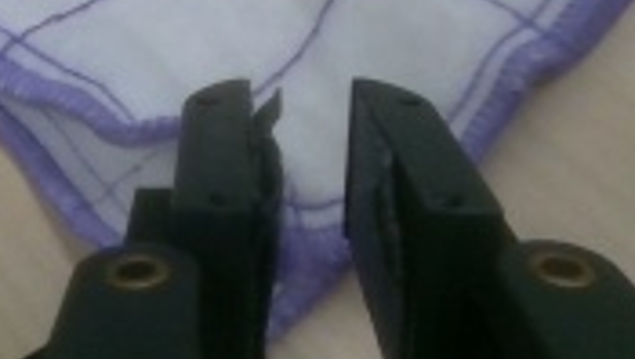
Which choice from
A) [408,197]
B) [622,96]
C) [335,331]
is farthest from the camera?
[622,96]

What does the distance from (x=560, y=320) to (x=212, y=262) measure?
31mm

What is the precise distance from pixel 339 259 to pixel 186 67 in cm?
5.6

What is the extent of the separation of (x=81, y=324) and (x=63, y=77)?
11.4 centimetres

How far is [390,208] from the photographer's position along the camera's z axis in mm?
88

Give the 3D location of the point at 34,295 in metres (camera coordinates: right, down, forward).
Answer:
(-0.054, 0.022, 0.148)

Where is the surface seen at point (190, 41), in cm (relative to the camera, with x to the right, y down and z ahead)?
(-2.9, -3.1, 17.4)

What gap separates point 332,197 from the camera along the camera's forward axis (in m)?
0.158

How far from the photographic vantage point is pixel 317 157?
0.165 m

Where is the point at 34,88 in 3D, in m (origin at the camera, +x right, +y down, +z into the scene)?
(-0.061, -0.019, 0.163)

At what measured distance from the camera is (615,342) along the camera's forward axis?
0.066m

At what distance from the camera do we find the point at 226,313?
0.078 meters

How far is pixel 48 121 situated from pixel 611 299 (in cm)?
12.5

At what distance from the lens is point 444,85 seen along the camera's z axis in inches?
6.91

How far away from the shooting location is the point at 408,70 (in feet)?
0.578

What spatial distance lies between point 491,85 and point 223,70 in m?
0.059

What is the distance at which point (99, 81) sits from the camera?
0.168 m

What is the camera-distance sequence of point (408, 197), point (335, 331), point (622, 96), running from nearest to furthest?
point (408, 197) → point (335, 331) → point (622, 96)

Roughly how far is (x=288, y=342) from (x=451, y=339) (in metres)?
0.072

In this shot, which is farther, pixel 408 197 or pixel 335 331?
pixel 335 331

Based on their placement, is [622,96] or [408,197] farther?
[622,96]

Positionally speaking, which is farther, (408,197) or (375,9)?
(375,9)

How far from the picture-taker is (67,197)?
156 mm
